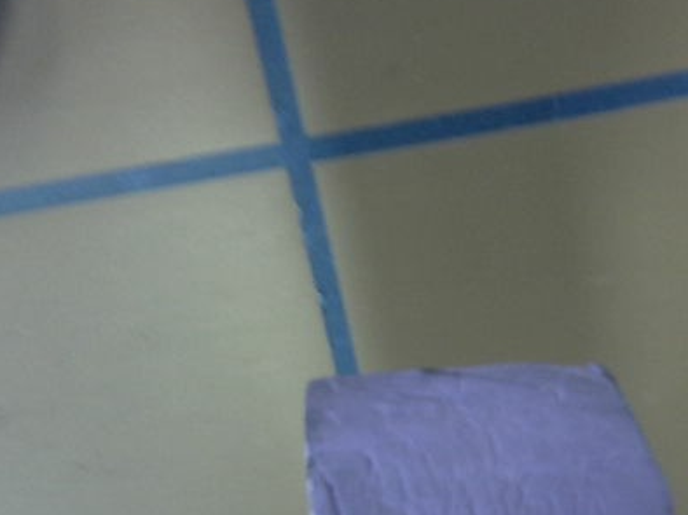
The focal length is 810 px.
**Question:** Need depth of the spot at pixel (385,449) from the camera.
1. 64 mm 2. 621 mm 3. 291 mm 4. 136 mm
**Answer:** 4. 136 mm

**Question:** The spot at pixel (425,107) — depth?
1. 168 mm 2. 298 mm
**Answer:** 2. 298 mm

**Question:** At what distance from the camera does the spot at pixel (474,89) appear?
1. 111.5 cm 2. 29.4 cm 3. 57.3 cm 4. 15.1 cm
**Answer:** 2. 29.4 cm

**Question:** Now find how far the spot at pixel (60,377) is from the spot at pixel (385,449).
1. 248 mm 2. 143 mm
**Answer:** 1. 248 mm

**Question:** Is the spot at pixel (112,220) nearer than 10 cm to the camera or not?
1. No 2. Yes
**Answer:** 1. No

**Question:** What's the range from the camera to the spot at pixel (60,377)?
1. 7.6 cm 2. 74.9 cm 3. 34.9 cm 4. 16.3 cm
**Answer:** 3. 34.9 cm

